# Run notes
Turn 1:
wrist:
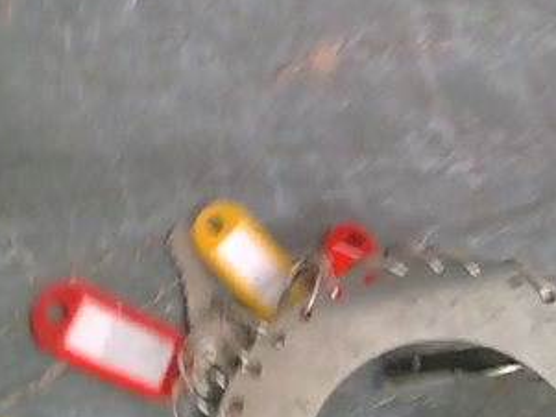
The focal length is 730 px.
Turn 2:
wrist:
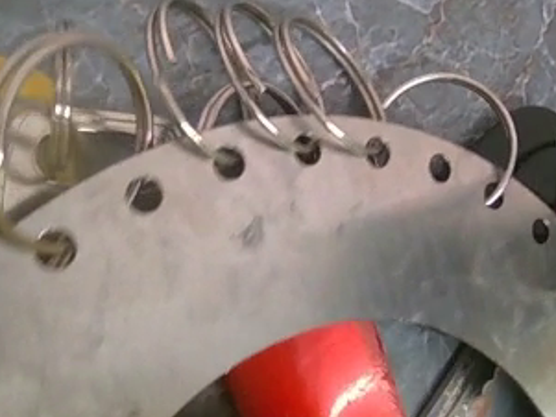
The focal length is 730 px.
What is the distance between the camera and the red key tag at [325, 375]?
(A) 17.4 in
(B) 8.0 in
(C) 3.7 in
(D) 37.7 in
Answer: (C) 3.7 in
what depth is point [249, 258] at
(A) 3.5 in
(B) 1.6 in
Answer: (A) 3.5 in
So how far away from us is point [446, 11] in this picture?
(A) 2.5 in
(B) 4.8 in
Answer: (B) 4.8 in
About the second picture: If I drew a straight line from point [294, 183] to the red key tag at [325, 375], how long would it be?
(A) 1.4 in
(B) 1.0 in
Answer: (B) 1.0 in
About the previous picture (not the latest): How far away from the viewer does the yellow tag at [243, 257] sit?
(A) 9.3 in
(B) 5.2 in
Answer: (A) 9.3 in
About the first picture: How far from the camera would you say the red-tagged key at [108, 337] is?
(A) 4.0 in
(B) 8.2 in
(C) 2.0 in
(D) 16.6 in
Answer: (B) 8.2 in
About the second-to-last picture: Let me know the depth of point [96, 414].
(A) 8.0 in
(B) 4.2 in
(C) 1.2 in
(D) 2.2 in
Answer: (A) 8.0 in
